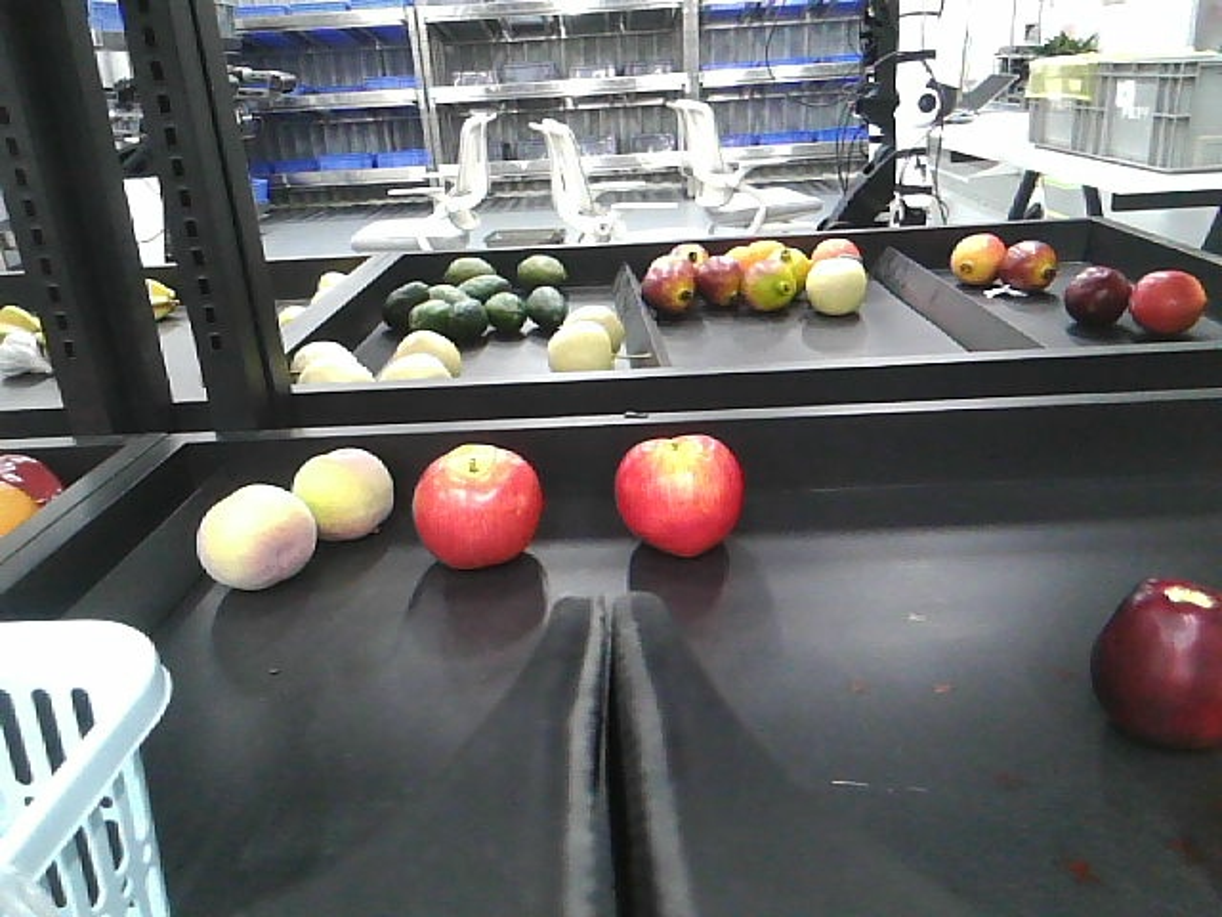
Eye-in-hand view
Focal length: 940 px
Which image direction, left or right, takes a centred tool away from the brighter red apple near (1156, 658)?
left
Which side should I shove the brighter red apple near (1156, 658) from, right or left, so it slides out of the frame across the closer side edge?
left
